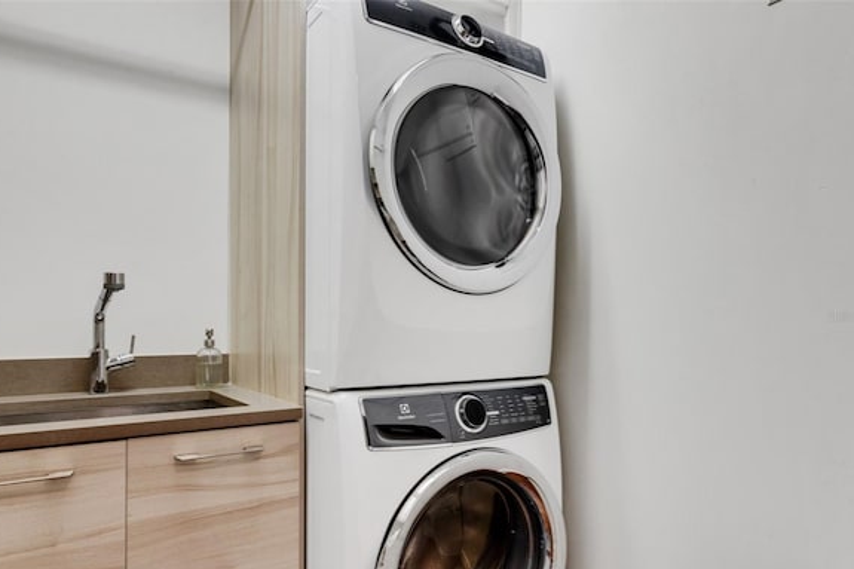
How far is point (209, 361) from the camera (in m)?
1.814
